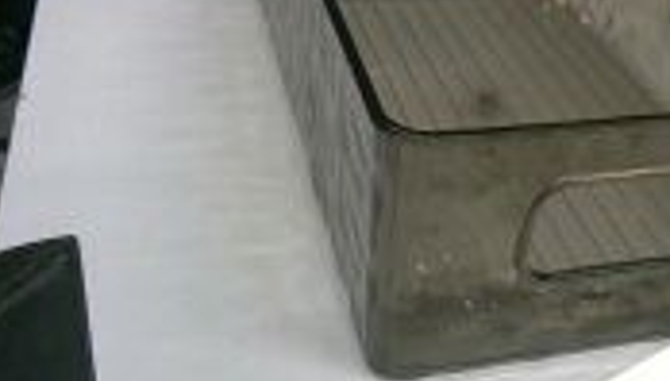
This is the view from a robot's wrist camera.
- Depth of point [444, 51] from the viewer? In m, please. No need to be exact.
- 0.36 m
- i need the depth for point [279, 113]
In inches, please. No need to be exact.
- 13 in
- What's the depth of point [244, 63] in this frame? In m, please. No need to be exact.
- 0.35 m
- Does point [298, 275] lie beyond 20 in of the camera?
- no
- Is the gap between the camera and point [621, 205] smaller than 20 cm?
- no
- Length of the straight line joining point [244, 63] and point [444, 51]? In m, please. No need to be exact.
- 0.08 m
